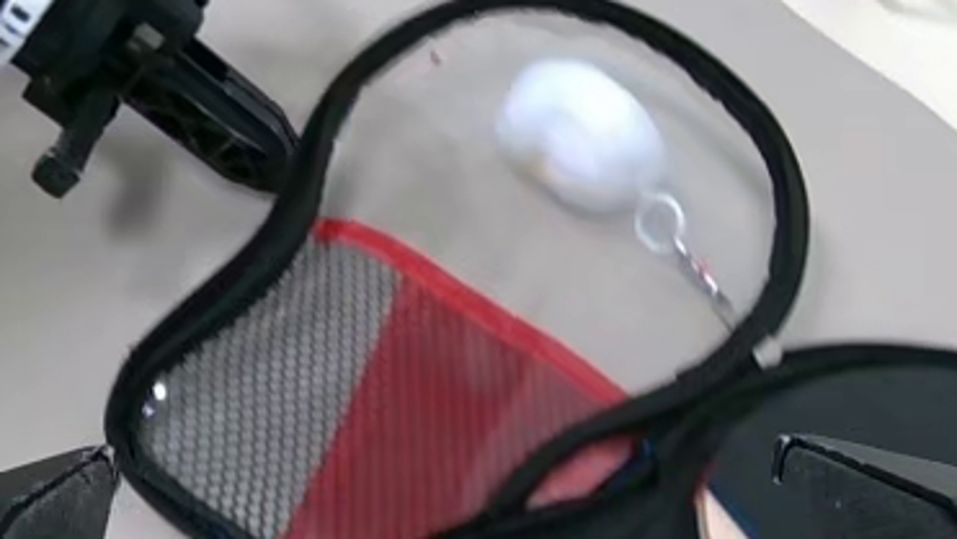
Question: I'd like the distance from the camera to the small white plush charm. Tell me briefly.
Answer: The range from the camera to the small white plush charm is 37.4 centimeters.

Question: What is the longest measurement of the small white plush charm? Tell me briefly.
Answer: Taking its longest dimension, the small white plush charm measures about 7.0 centimeters.

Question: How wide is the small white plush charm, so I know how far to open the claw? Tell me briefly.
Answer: Edge to edge, the small white plush charm spans 4.9 centimeters.

